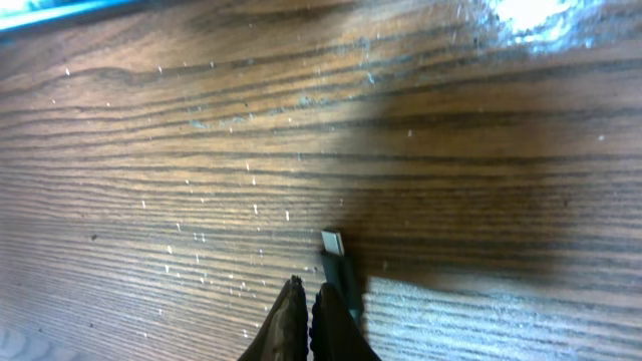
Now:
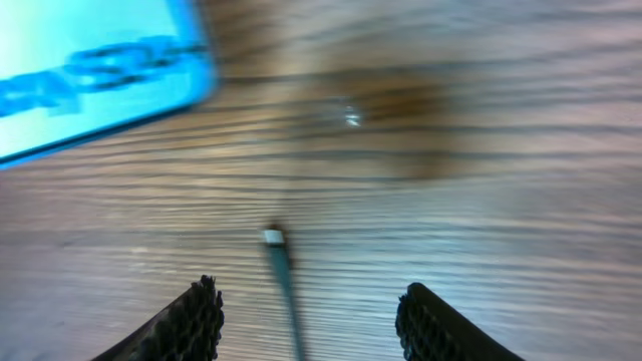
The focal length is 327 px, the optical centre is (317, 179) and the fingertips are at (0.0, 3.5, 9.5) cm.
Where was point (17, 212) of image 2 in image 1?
[51, 196]
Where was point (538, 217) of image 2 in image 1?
out of view
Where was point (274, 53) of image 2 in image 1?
out of view
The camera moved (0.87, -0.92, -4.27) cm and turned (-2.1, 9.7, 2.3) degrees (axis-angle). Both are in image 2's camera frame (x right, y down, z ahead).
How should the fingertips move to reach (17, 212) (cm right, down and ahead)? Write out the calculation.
Match in image 1: (51, 196)
Lens distortion: small
Corrected for the turn = (51, 196) rotated by (2.1, -9.7, -2.3) degrees = (-55, 200)
Shift in x = -55 - 17 = -72 px
Pixels from centre = -55 - 317 = -372 px
Depth = (focal length * move right - pixels from centre * move ahead) / shift = (327 * 0.87 - (-372) * (-4.27)) / (-72) = (284.49 - 1588.44) / (-72) = -1303.95 / (-72) = 18.1 cm
Right of the camera ~ -16.9 cm
Down from the camera ~ 1.9 cm
Offset = (right, down, depth) - fingertips = (-16.9, 1.9, 18.1) - (0.0, 3.5, 9.5) = (-16.9, -1.6, 8.6) cm
If I closed now, would that point be between the fingertips? no
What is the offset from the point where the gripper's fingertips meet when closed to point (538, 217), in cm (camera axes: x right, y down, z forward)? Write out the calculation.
Match in image 1: out of view, so can't triangulate
Depth ~ 12.0 cm
Right of the camera = (x - centre x) * depth / focal length = (538 - 317) * 12.0 / 327 = 8.1 cm
Down from the camera = (y - centre y) * depth / focal length = (217 - 179) * 12.0 / 327 = 1.4 cm
Offset = (right, down, depth) - fingertips = (8.1, 1.4, 12.0) - (0.0, 3.5, 9.5) = (8.1, -2.1, 2.5) cm
If I closed now, would that point be between the fingertips? no
